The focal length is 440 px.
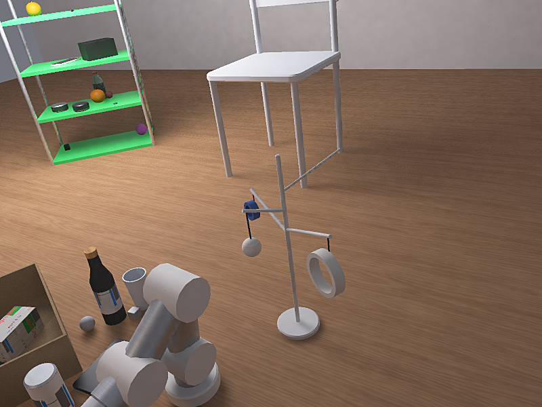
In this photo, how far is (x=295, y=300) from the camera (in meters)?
1.087

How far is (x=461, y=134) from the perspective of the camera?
209.9cm

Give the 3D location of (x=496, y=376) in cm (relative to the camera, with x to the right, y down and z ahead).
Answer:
(47.4, 36.3, 93.0)

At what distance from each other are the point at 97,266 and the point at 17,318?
26.8 cm

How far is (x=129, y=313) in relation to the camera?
1.220 metres

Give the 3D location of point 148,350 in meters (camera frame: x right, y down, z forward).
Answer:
(-0.231, 0.277, 0.836)

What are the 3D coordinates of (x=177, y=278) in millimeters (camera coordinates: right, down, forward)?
(-184, 146, 864)

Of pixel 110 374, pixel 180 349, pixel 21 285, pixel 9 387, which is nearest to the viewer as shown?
pixel 110 374

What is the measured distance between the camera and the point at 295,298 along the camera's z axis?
1.084m

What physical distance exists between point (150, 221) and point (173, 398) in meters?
0.884

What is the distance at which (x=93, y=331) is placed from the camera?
3.954 ft

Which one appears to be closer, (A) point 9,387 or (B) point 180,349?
(B) point 180,349

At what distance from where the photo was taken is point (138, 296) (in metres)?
1.229

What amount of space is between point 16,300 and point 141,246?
412 millimetres

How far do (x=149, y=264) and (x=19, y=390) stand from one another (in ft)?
1.741

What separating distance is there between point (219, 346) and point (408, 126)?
163.1 centimetres

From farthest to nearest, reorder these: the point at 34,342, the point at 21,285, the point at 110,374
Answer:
the point at 21,285 > the point at 34,342 > the point at 110,374

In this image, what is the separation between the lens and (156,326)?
84.6 cm

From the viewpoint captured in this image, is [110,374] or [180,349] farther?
[180,349]

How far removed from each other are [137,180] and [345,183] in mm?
983

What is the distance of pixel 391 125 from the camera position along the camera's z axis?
2.318 meters

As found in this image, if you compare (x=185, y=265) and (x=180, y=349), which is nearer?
(x=180, y=349)

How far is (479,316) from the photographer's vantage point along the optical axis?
108.2cm
